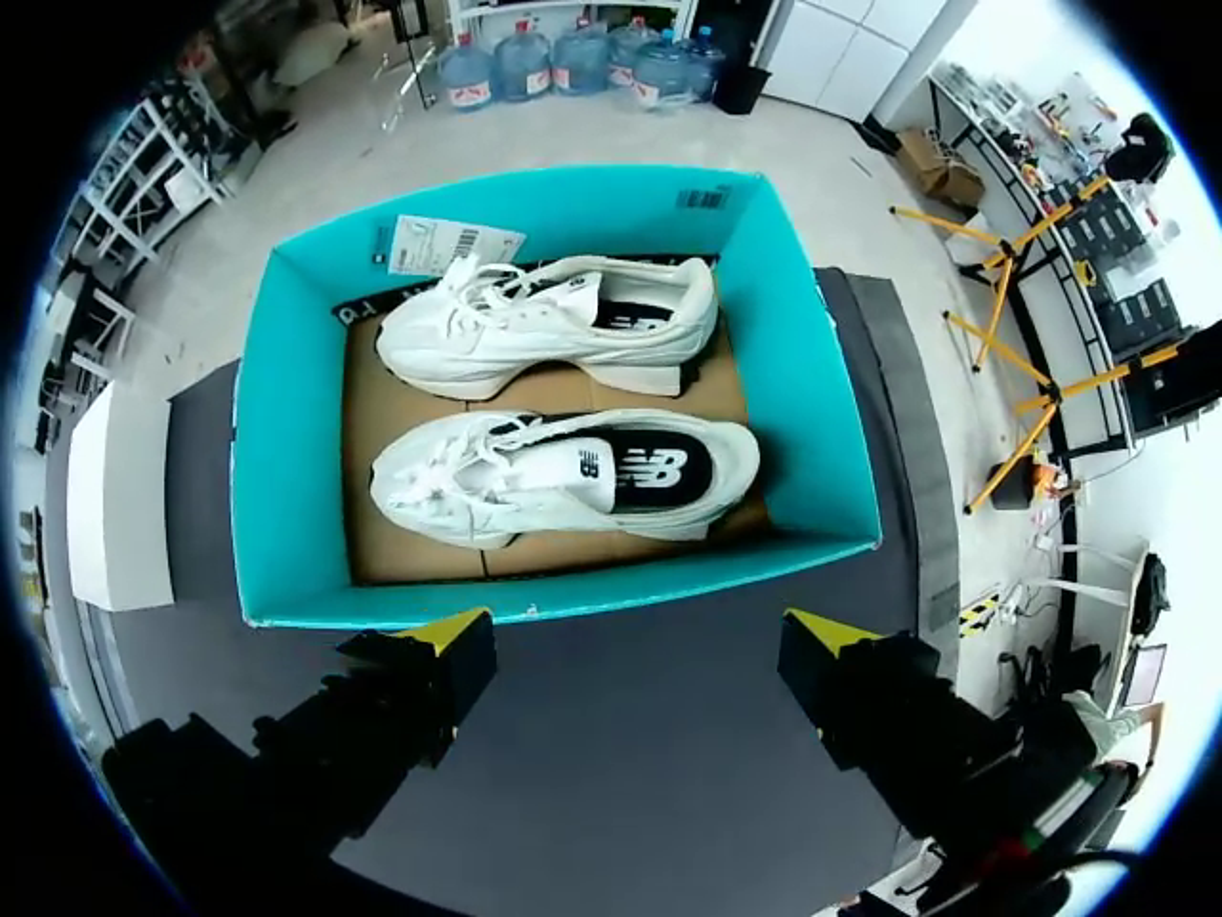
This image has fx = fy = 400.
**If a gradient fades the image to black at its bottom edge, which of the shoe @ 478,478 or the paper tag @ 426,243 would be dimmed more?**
The shoe

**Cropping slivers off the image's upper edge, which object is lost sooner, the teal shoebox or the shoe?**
The teal shoebox

